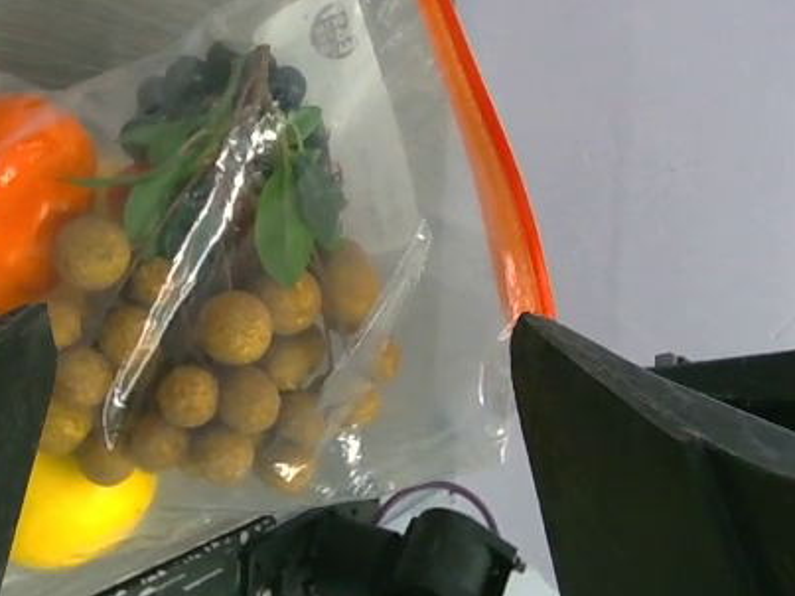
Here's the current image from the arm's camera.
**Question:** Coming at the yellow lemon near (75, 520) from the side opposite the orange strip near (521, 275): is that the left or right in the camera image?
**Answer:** left

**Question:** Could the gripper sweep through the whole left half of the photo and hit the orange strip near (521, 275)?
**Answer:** no

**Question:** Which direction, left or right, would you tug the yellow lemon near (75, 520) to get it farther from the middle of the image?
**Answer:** left

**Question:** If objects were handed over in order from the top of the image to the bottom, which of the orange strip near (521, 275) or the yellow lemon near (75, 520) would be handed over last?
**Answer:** the yellow lemon

